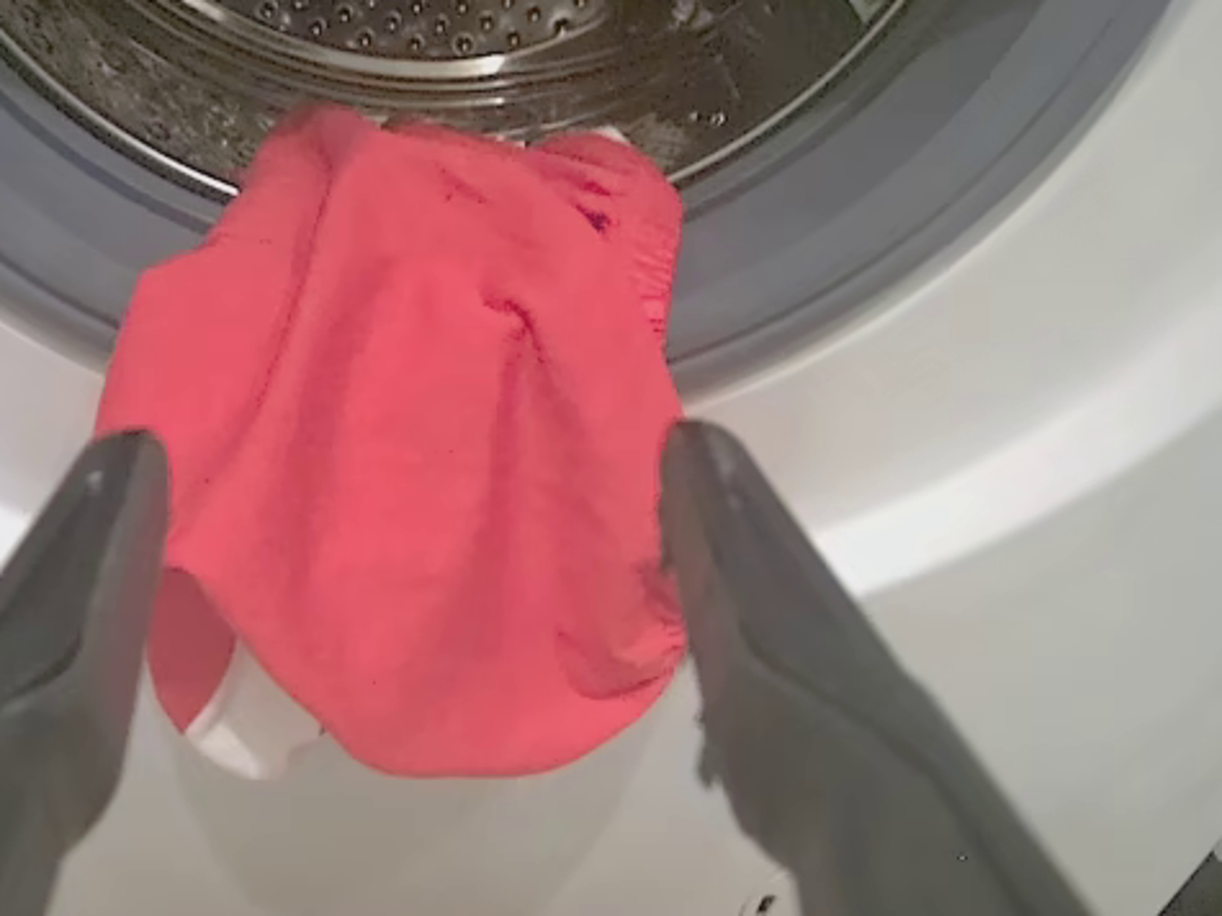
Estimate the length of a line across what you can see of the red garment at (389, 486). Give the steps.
Real size ~ 16.4 cm
Edge pixels: (389, 129), (389, 770)
Size in the image = 770 - 129 = 641 px
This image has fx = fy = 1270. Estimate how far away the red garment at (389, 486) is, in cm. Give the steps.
Distance = focal length * real size / size in the image = 1270 * 16.4 / 641 = 32.5 cm
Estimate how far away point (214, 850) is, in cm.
46.1
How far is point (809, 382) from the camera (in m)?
0.349
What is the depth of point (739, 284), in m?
0.327
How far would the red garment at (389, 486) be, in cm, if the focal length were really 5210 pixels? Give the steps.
Distance = focal length * real size / size in the image = 5210 * 16.4 / 641 = 133.3 cm
